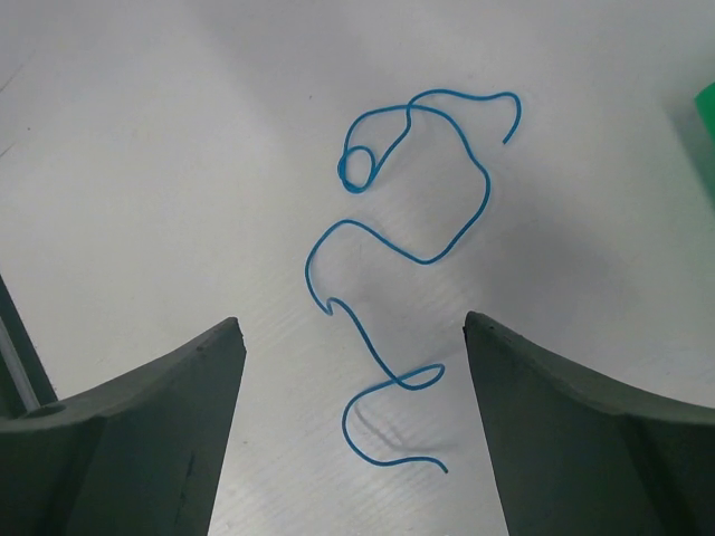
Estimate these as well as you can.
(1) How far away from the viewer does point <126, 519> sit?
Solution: 7.5cm
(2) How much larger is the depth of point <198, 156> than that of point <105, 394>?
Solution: 16.6cm
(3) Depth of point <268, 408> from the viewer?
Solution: 22.7cm
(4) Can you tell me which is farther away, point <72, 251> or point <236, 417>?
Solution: Point <72, 251>
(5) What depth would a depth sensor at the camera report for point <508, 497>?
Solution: 11.0cm
